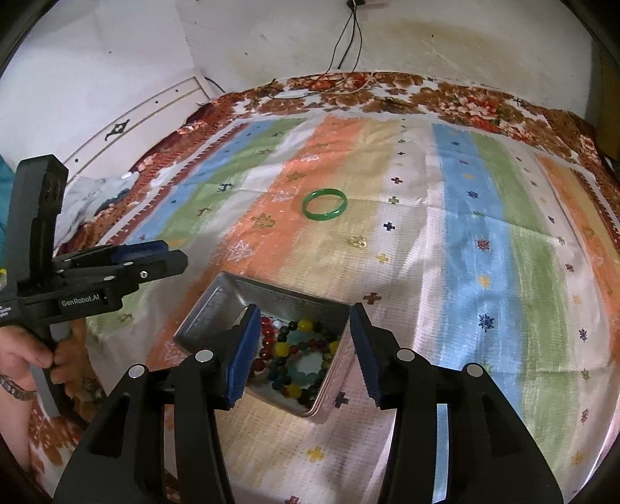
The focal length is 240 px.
Distance of the metal tin at pixel (217,306) from the lens, in centimetres? A rough figure will do.

23 cm.

How far does the white headboard at pixel (136,120) sit from the metal tin at pixel (217,306), in centimetres? A rough figure will do.

109 cm.

What distance separates the spot at pixel (132,321) from the spot at pixel (173,309), in centimetres? A rough figure will do.

9 cm.

how much further is the white headboard at pixel (136,120) than the spot at pixel (234,450) from the cam
Measure in centimetres. A rough figure will do.

59 cm.

What's the camera depth reading for the spot at pixel (173,309), in centimetres? A rough figure will do.

28 cm.

